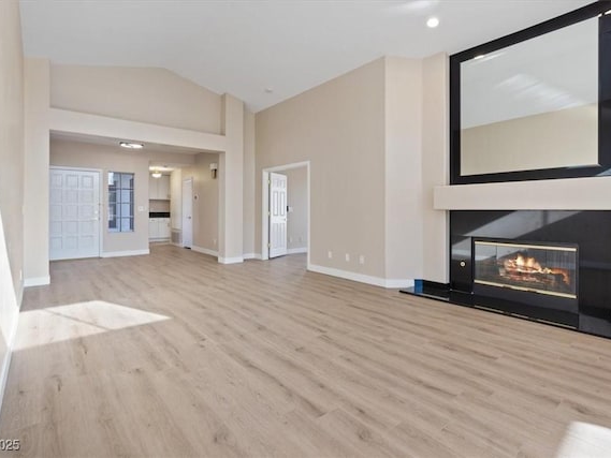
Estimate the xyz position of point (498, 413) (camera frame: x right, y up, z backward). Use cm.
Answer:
(109, -104, -189)

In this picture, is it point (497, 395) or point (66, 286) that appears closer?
point (497, 395)

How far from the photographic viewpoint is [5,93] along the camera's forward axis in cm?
267

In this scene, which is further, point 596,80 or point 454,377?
point 596,80

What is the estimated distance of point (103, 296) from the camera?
441 centimetres

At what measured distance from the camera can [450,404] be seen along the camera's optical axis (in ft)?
6.43

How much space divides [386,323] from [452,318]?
792mm

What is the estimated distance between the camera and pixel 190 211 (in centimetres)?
968

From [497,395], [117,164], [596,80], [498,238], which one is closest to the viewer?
[497,395]

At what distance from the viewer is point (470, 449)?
5.23 feet

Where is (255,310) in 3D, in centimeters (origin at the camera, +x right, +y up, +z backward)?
(-58, -94, -384)

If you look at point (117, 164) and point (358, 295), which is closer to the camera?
point (358, 295)

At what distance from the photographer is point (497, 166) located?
4.38 m

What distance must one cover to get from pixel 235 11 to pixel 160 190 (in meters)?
8.19

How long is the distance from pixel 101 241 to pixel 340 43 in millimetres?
6899

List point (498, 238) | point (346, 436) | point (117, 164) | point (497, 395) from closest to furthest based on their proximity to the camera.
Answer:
1. point (346, 436)
2. point (497, 395)
3. point (498, 238)
4. point (117, 164)

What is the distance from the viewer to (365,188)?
537 centimetres

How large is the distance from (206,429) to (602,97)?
4.76m

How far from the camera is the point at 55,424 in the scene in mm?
1750

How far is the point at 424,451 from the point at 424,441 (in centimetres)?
7

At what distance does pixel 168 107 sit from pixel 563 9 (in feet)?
21.1

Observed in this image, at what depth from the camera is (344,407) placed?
1.93 meters

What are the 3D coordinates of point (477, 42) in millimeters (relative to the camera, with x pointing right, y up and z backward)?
(2312, 2515, -4496)
